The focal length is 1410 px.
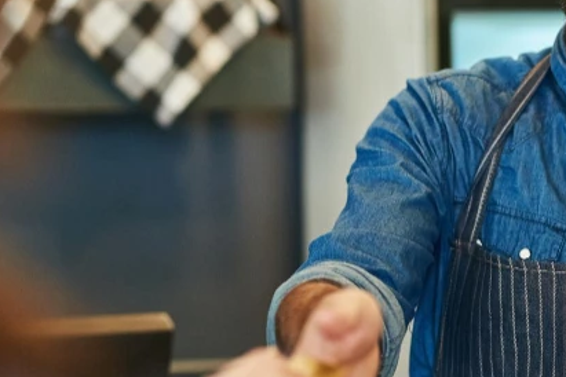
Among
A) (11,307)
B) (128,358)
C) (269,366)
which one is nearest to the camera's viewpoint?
(11,307)

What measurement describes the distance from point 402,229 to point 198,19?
1568mm

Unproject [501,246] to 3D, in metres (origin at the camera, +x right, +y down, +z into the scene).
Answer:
(0.27, 0.07, 1.74)

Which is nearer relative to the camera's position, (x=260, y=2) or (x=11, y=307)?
(x=11, y=307)

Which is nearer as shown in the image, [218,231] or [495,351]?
[495,351]

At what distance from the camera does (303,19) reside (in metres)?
3.66

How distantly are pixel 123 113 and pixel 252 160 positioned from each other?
363 mm

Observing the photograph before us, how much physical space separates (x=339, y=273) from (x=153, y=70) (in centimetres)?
167

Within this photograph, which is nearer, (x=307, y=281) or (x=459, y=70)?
(x=307, y=281)

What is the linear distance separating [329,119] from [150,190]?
504 millimetres

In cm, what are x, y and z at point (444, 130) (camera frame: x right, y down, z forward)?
(21, -7, 179)

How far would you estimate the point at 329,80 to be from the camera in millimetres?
3517

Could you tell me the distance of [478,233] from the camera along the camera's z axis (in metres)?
1.75

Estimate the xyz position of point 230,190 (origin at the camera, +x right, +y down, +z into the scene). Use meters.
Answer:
(-0.14, 0.01, 3.70)

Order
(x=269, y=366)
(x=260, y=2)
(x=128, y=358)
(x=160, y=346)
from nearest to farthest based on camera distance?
(x=269, y=366), (x=128, y=358), (x=160, y=346), (x=260, y=2)

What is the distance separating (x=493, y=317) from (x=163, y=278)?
203cm

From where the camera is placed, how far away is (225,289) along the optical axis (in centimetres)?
371

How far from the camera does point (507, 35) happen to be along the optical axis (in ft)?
10.4

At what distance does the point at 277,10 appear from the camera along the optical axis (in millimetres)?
3218

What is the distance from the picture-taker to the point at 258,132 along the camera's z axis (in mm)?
3722

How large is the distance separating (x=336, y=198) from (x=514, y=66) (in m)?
1.58

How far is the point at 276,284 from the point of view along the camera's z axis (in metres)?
3.77

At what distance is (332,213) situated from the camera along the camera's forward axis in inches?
138
